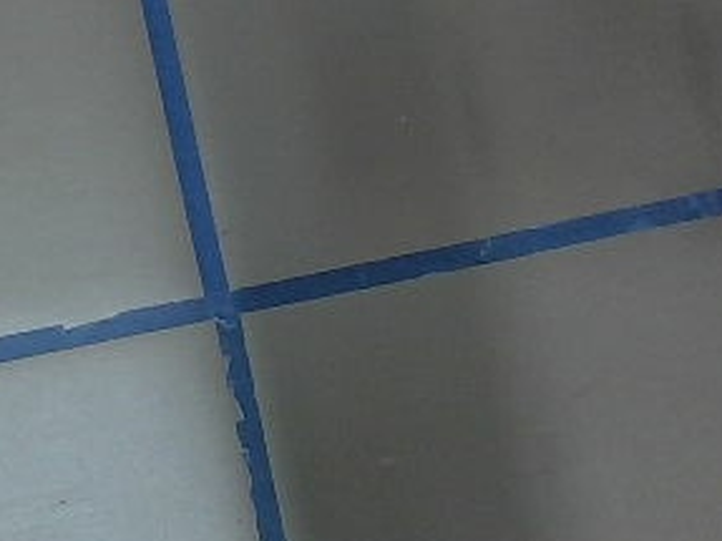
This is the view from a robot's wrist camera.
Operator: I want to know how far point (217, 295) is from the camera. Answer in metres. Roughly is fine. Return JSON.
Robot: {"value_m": 0.46}
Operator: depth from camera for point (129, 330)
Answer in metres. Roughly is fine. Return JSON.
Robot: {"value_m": 0.45}
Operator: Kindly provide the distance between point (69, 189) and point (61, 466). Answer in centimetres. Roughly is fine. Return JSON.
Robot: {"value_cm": 11}
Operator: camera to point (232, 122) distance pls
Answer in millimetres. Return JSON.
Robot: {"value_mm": 451}
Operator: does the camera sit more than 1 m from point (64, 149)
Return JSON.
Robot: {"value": false}
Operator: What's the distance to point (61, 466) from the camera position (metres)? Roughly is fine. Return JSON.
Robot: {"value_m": 0.46}
